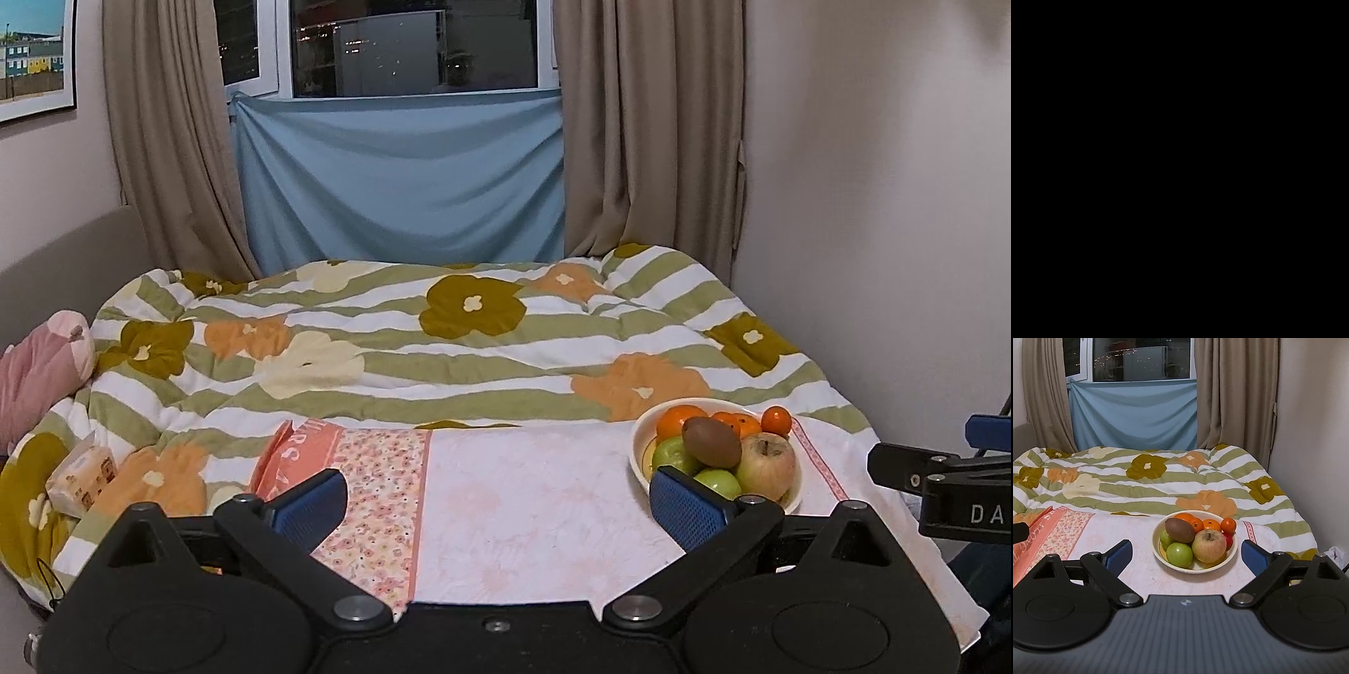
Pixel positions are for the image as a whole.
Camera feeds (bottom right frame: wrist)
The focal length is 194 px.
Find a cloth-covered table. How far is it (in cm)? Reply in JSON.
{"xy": [1143, 570], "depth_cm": 38.9}
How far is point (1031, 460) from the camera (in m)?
1.08
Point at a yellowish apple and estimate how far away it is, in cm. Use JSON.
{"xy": [1209, 546], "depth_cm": 37.0}
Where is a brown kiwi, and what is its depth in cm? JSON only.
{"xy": [1179, 530], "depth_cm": 38.3}
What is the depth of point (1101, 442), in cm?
160.6
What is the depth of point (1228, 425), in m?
1.29
